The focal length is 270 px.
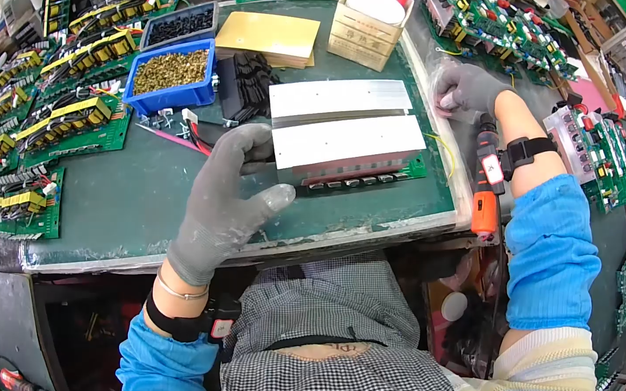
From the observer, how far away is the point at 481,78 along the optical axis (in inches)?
11.99

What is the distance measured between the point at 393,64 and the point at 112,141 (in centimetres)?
50.5

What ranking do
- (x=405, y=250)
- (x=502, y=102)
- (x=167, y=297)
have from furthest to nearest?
1. (x=405, y=250)
2. (x=502, y=102)
3. (x=167, y=297)

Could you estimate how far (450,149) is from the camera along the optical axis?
39.3cm

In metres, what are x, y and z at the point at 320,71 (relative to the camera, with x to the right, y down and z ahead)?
(0.010, -0.208, 0.419)

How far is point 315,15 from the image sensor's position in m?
0.445

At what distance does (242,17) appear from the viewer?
38.8 centimetres

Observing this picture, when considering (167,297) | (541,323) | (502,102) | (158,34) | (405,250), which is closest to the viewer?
(541,323)

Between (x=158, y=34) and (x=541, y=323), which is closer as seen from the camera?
(x=541, y=323)

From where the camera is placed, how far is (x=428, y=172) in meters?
0.384

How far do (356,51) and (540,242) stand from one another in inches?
15.33

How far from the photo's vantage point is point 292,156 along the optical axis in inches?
10.84

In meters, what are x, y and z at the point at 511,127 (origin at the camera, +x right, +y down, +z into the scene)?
(0.245, -0.088, 0.262)

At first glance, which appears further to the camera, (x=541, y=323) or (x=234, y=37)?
(x=234, y=37)

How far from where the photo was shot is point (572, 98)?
358 millimetres

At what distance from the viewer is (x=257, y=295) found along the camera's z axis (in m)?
0.474

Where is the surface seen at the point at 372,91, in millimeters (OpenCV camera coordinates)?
(70, -128, 306)

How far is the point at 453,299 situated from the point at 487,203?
522 mm

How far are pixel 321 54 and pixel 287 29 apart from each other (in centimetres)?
7.7

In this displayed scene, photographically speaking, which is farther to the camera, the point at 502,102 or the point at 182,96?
the point at 182,96

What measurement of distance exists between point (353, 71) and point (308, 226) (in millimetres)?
272

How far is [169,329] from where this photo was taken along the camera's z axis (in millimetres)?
240

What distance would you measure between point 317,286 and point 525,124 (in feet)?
1.394
